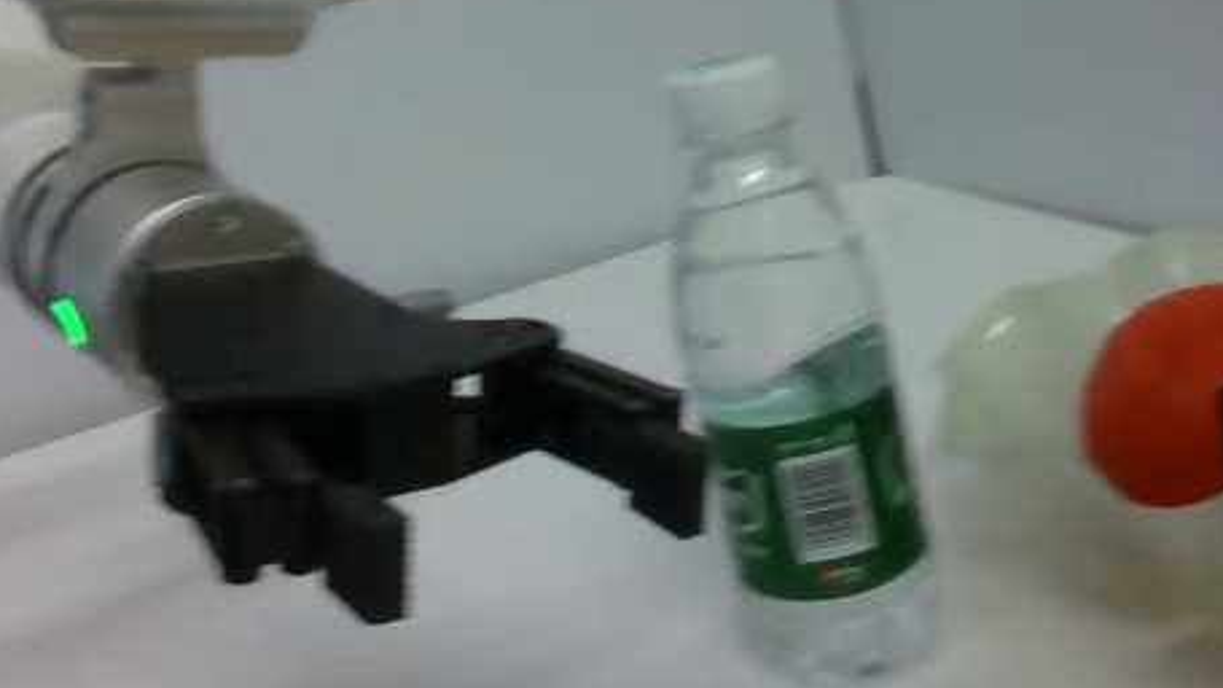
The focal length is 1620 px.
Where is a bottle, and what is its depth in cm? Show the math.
Pixel: (780, 329)
Edge pixels: (720, 60), (860, 681)
Size in the image = √((860 - 720)² + (681 - 60)²) = 637 px
Real size ≈ 17.9 cm
Distance = focal length · real size / size in the image = 1620 · 17.9 / 637 = 45.5 cm
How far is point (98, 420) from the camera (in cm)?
86.7
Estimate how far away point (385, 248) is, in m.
0.916
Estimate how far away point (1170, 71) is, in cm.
74.5
